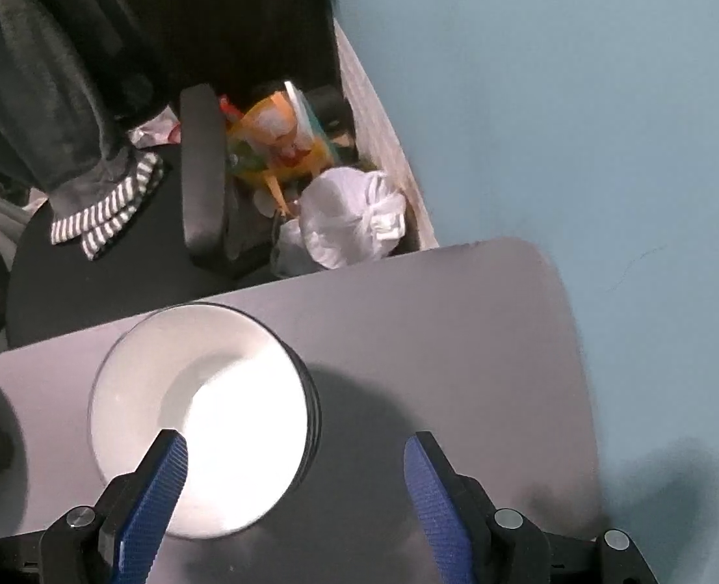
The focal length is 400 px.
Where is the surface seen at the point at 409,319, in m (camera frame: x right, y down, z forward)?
(0.034, 0.018, 0.269)

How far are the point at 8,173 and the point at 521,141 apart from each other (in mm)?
773

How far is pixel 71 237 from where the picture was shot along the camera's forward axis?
550 mm

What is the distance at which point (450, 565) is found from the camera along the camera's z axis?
0.238ft

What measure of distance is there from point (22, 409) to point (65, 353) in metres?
0.075

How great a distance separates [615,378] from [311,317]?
0.690 feet

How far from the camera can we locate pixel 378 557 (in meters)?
0.219

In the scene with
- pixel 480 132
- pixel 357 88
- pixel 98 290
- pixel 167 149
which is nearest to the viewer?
pixel 480 132

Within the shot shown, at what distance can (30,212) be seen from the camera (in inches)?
43.08

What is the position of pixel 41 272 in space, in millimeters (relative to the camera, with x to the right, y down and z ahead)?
(-551, -53, 542)

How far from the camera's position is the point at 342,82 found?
38.70 inches

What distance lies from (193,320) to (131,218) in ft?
1.597

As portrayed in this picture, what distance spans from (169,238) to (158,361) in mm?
411

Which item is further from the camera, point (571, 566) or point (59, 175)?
point (59, 175)

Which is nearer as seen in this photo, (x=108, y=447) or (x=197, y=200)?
(x=108, y=447)

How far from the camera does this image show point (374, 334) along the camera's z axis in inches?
10.49

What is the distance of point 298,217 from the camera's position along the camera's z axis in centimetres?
75.3

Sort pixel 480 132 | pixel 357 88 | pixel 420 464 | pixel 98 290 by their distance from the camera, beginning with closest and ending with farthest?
pixel 420 464
pixel 480 132
pixel 98 290
pixel 357 88

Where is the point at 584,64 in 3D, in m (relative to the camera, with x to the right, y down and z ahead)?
(0.128, -0.127, 0.169)

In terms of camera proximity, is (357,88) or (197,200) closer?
(197,200)

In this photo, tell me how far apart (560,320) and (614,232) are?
0.088 m

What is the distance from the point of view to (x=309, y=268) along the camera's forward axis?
0.739 metres

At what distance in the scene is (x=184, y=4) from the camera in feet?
2.066
